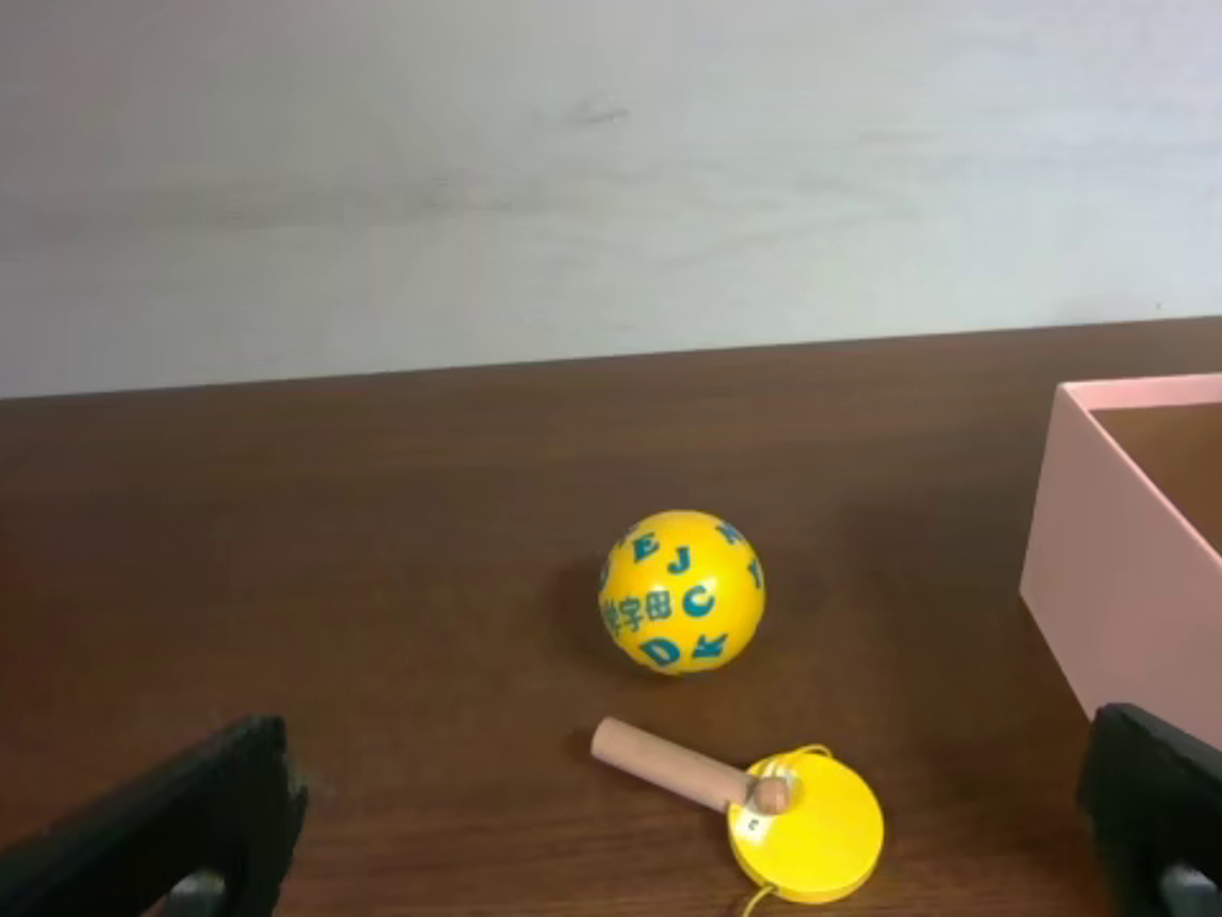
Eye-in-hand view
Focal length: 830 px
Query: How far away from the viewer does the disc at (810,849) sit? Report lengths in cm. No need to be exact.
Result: 26 cm
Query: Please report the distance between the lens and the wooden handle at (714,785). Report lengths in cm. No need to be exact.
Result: 27 cm
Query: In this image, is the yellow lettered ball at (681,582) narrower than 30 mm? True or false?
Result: false
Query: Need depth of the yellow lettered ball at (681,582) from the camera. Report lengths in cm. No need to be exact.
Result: 32 cm
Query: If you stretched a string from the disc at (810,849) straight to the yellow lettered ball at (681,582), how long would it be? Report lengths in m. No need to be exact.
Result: 0.11 m
